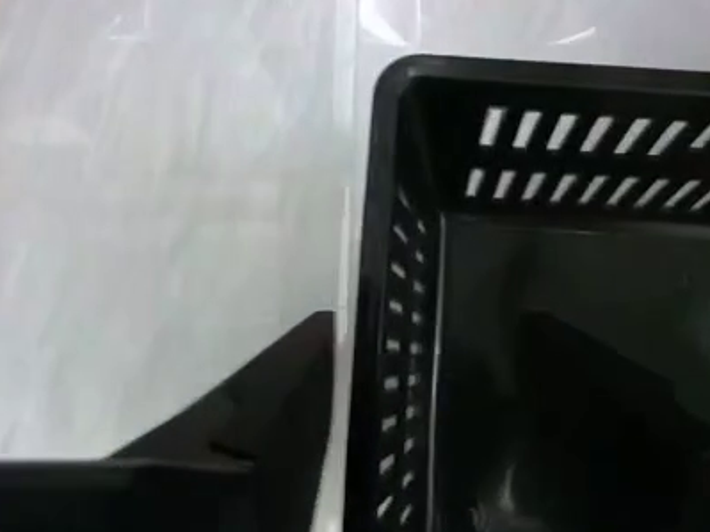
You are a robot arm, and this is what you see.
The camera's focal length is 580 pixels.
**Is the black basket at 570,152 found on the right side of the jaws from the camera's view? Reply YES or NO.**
YES

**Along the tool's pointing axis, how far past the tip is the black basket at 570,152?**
around 1.1 centimetres

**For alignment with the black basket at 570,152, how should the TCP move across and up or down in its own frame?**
right by 2.3 centimetres, up by 3.5 centimetres

